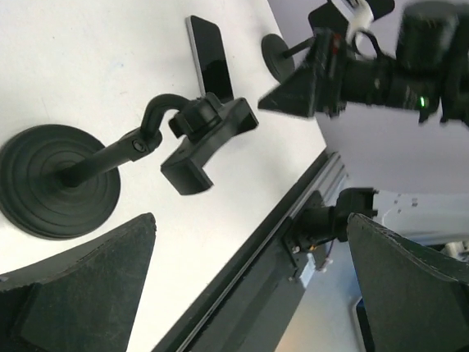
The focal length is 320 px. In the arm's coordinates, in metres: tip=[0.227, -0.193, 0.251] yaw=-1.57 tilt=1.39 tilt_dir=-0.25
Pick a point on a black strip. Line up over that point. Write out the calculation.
Black strip: pixel (169, 348)
Where the gripper would land: (40, 262)
Gap right in the image ≈ 0.153 m
Gap up in the image ≈ -0.080 m
Image right, in the arm's axes = (cos(yaw), sin(yaw)) = (cos(-1.57), sin(-1.57)) = (0.001, -1.000)
Image up, in the arm's axes = (-sin(yaw), cos(yaw)) = (1.000, 0.001)
Move = gap right × image right + gap up × image up = 0.153 × (0.001, -1.000) + (-0.080) × (1.000, 0.001) = (-0.080, -0.153) m
Goal = tip + move = (0.227, -0.193) + (-0.080, -0.153) = (0.147, -0.346) m
Length of the move = √((-0.080)² + (-0.153)²) = 0.173 m
Lined up already (within 0.02 m)? 0.173 ≥ 0.02, so no
